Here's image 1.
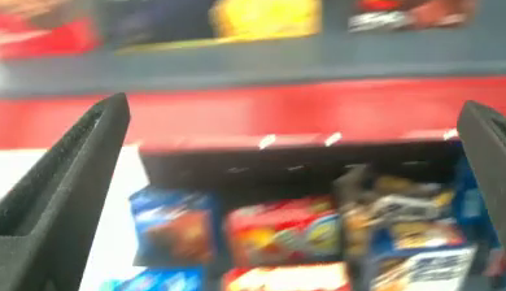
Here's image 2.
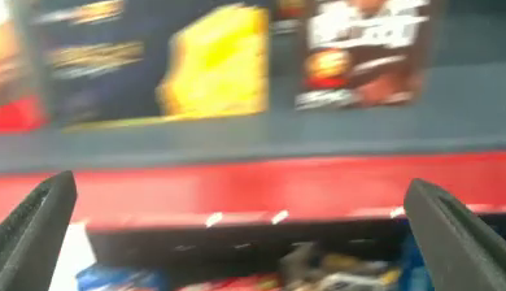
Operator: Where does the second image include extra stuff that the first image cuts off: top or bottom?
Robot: top
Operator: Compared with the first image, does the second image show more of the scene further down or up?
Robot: up
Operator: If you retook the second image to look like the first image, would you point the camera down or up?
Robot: down
